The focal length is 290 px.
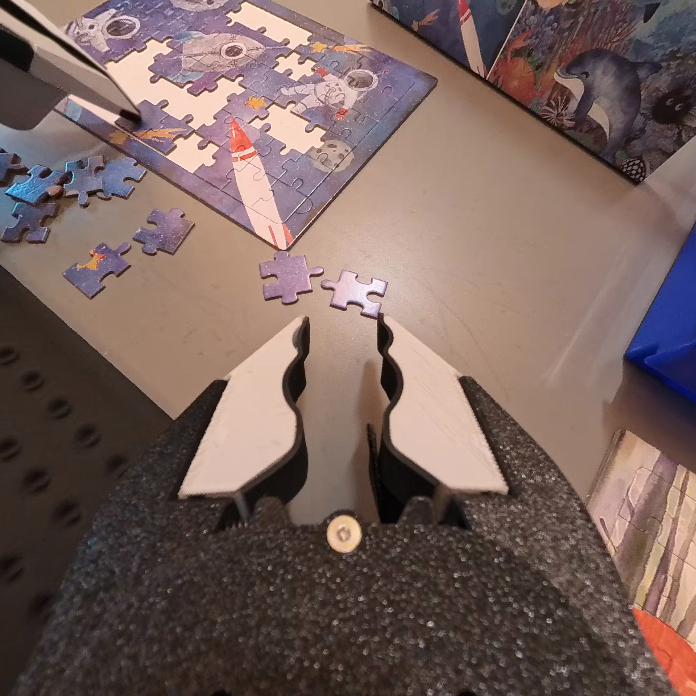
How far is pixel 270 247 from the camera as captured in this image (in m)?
0.198

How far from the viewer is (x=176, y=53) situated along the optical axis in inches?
9.93

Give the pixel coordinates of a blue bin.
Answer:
(670, 339)

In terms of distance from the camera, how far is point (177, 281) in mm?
187

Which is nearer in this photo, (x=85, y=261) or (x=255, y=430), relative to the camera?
(x=255, y=430)

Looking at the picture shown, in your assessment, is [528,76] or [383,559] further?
[528,76]

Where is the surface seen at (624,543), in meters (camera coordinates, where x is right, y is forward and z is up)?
(0.139, 0.147, -0.099)

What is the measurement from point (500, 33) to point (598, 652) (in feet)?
1.173

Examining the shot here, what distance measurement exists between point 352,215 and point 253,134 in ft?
0.348

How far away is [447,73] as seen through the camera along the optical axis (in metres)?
0.257

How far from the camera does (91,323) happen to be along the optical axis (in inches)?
6.94

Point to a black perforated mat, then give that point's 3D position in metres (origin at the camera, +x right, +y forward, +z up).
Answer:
[56, 414], at (-0.139, 0.139, -0.032)

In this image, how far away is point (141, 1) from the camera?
273 millimetres

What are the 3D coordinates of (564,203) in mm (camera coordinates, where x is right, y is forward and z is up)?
(160, 216, 106)

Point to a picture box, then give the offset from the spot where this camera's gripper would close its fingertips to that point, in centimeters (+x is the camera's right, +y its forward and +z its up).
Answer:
(564, 67), offset (16.2, 6.4, 19.2)

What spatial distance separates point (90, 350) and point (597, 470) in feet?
0.956

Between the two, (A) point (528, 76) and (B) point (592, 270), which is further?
(A) point (528, 76)

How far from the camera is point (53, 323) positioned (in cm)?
16.8

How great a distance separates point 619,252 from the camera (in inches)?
8.04

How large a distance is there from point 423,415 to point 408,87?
0.968 feet
